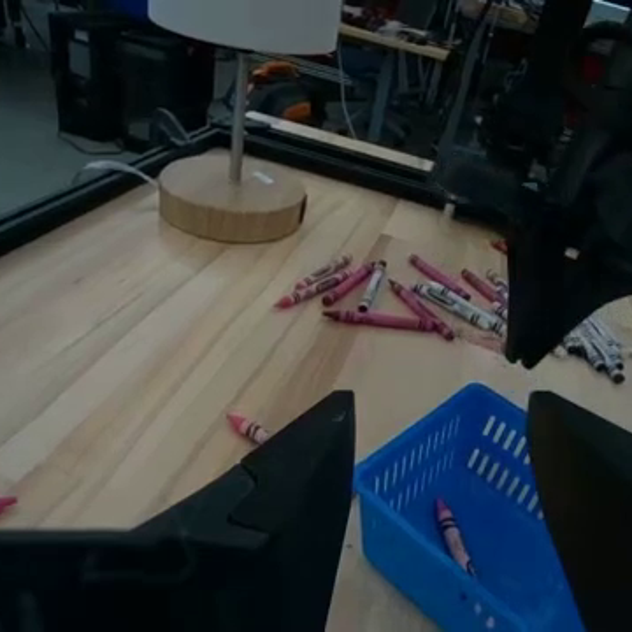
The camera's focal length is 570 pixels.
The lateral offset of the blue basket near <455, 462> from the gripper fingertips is 2.3 centimetres right.
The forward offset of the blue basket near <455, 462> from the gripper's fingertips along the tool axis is 19.1 centimetres.
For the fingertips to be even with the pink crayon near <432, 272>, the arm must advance 43.9 centimetres.
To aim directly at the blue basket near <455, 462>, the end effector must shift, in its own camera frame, down.
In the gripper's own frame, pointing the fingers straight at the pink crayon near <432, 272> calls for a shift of 2.1 centimetres right and 8.9 centimetres down.
